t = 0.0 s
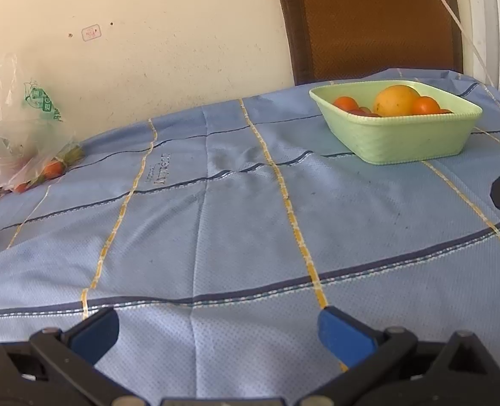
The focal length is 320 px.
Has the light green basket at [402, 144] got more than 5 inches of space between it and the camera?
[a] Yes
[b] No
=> a
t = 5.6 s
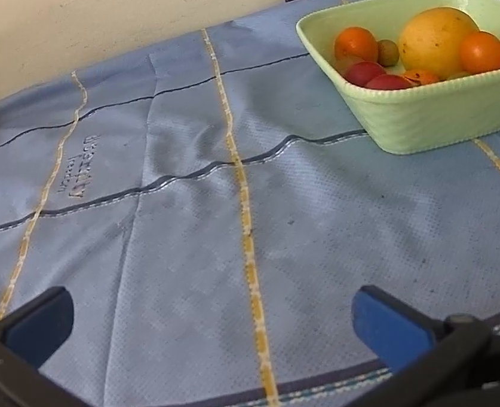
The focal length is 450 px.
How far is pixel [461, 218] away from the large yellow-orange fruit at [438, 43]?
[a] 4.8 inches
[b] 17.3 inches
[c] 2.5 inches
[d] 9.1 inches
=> a
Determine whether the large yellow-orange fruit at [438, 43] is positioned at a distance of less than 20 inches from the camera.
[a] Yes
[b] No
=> a
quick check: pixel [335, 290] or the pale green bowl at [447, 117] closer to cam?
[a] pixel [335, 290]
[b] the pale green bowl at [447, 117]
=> a
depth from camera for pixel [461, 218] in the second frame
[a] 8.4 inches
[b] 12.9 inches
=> a
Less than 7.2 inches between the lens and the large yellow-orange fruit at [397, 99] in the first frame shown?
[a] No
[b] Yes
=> a
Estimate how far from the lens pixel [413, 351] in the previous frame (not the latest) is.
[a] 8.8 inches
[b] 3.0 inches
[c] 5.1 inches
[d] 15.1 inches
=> b
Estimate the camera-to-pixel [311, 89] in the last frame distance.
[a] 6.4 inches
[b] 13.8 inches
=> b
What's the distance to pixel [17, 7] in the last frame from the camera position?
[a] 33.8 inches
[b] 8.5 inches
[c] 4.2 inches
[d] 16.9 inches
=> d
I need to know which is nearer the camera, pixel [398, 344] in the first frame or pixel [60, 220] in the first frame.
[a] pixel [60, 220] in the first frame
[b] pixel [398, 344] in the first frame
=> b
